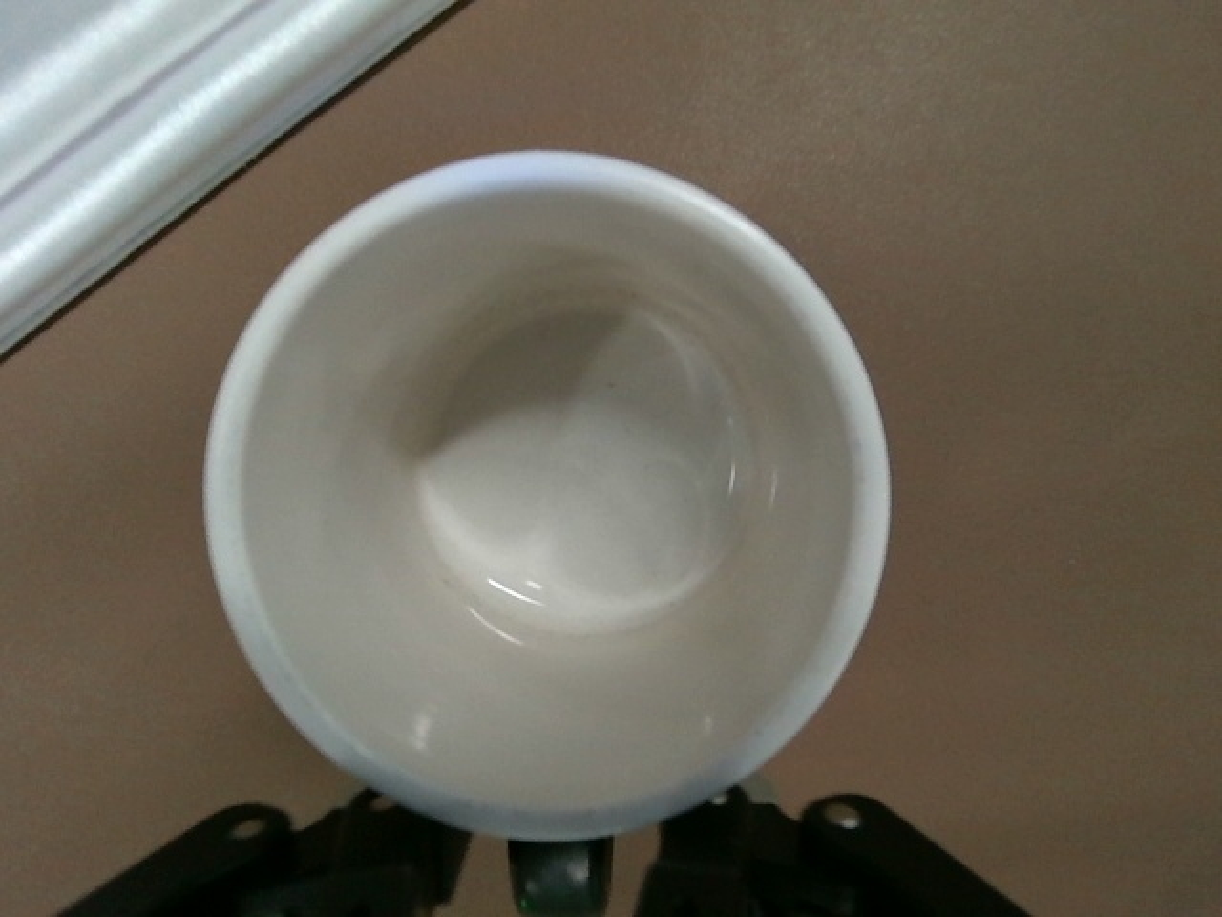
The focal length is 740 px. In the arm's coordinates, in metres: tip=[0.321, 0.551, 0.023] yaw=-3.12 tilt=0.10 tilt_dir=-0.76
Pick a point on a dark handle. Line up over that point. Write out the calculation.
Dark handle: pixel (566, 872)
Going straight down, the gripper lands at: (566, 730)
Gap right in the picture ~ 0.007 m
Gap up in the picture ~ 0.002 m
Picture right, in the arm's axes = (cos(yaw), sin(yaw)) = (cos(-3.12), sin(-3.12)) = (-1.000, -0.022)
Picture up, in the arm's axes = (-sin(yaw), cos(yaw)) = (0.022, -1.000)
Move = gap right * picture right + gap up * picture up = 0.007 * (-1.000, -0.022) + 0.002 * (0.022, -1.000) = (-0.007, -0.002) m
New position = tip + move = (0.321, 0.551) + (-0.007, -0.002) = (0.314, 0.549) m
Distance to move = sqrt((-0.007)**2 + (-0.002)**2) = 0.007 m
Already lined up (within 0.02 m)? 0.007 < 0.02, so yes
